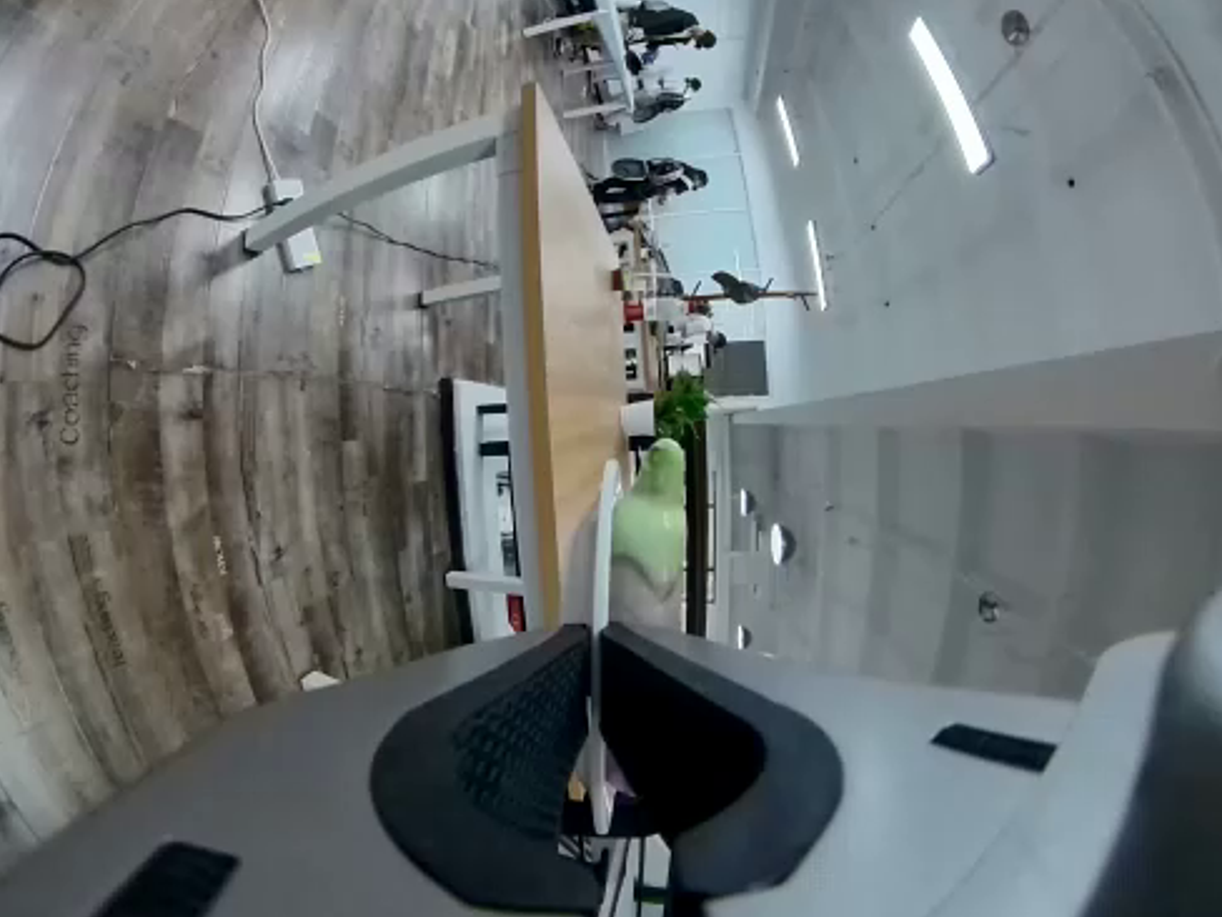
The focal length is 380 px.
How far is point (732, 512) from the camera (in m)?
6.605
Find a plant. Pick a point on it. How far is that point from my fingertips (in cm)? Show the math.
Where the fingertips would meet: pixel (618, 620), depth ≈ 11.0 cm
Plant: pixel (684, 404), depth ≈ 100.4 cm
Ahead = object depth − fingertip depth = 100.4 − 11.0 = 89.4 cm
Right of the fingertips ≈ 24.2 cm
Down from the fingertips ≈ -16.7 cm
Straight-line distance = √(ahead² + right² + down²) = √(89.4² + 24.2² + (-16.7)²) = 94.1 cm
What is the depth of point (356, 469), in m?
0.996
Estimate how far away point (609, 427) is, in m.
0.888
